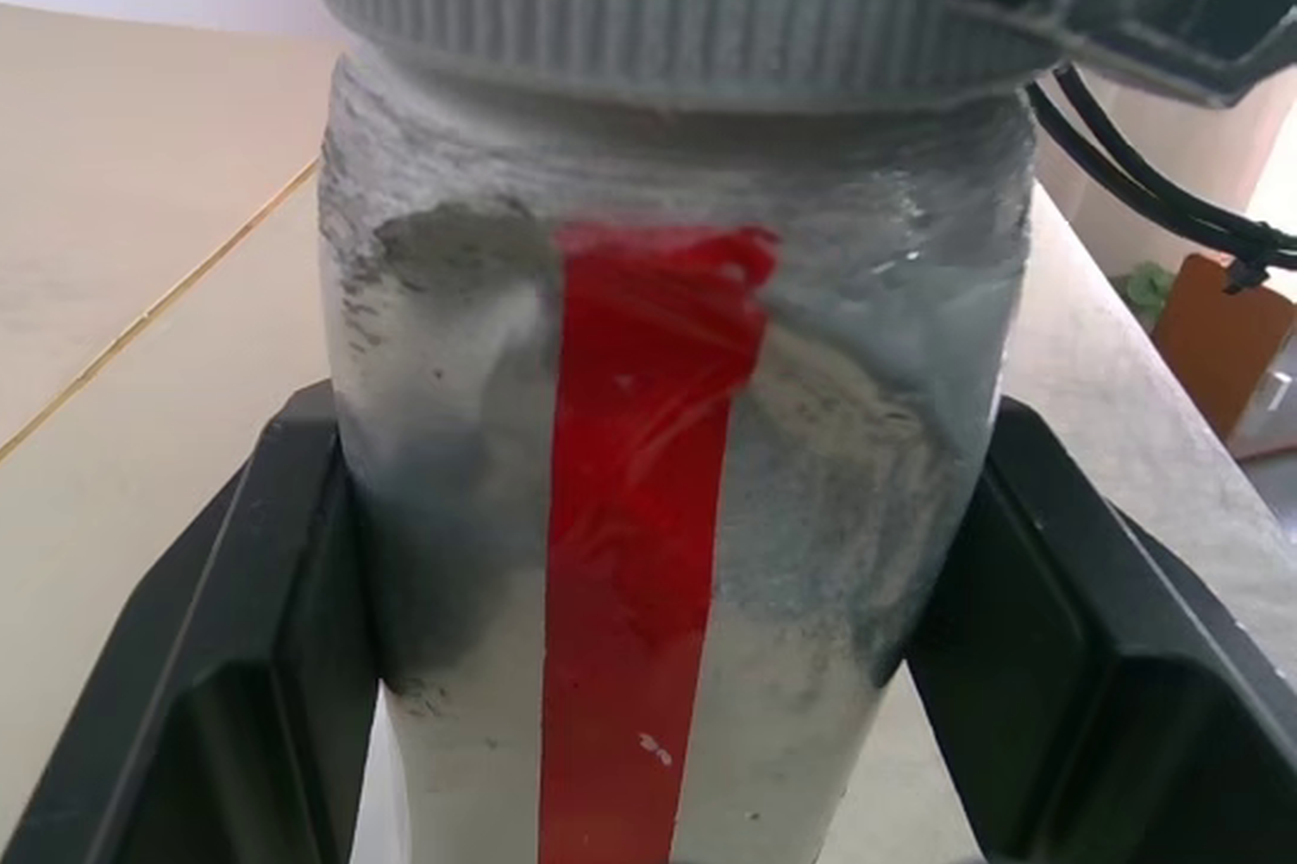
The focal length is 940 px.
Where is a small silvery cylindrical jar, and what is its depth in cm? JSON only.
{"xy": [674, 191], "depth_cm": 5.4}
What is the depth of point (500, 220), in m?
0.056
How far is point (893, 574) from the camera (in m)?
0.067
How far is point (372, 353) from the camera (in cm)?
6.3
